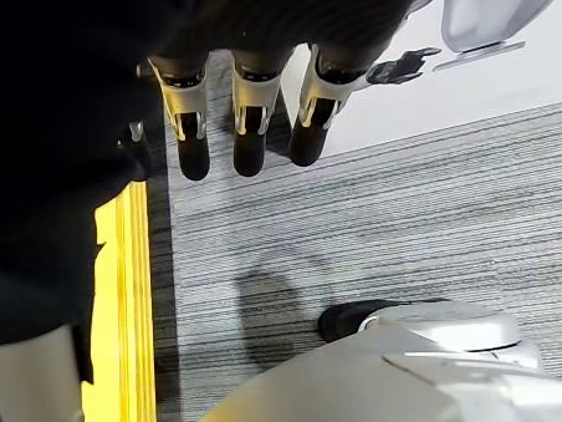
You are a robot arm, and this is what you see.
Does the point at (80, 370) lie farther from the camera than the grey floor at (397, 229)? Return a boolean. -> false
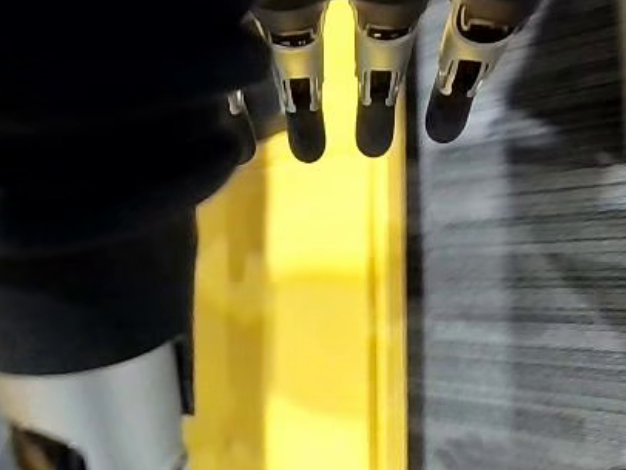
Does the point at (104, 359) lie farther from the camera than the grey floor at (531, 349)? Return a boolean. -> false
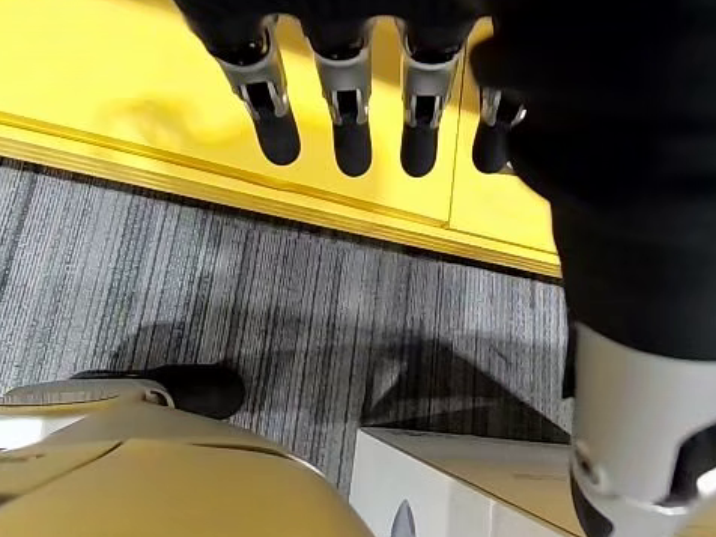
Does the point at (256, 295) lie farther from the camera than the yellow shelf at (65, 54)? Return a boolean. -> true
